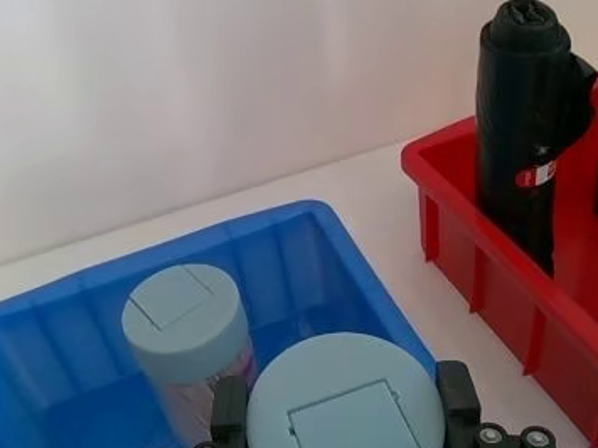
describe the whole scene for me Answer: A gripper is holding a container with a pale blue-grey lid over a blue plastic bin, and a similar container stands inside the bin. To the right is a red bin with a black wrapped roll standing upright in it. Both bins sit on a white surface in front of a plain pale wall.
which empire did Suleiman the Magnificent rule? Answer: the Ottoman Empire
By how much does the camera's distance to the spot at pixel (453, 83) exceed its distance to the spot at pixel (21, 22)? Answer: 130 mm
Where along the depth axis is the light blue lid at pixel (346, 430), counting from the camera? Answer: 168 mm
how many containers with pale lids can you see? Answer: two
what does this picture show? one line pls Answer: A gripper holding a lidded container above a blue bin, with a red bin holding a black roll off to the right.
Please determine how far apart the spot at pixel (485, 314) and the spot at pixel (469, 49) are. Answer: 206 mm
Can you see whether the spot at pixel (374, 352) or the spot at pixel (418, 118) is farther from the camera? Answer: the spot at pixel (418, 118)
